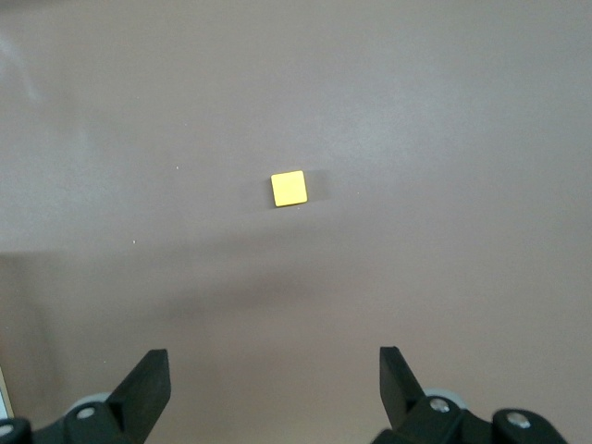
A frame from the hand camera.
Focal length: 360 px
Estimate depth: the yellow block at [289, 185].
a) 82 centimetres
b) 56 centimetres
=> b)
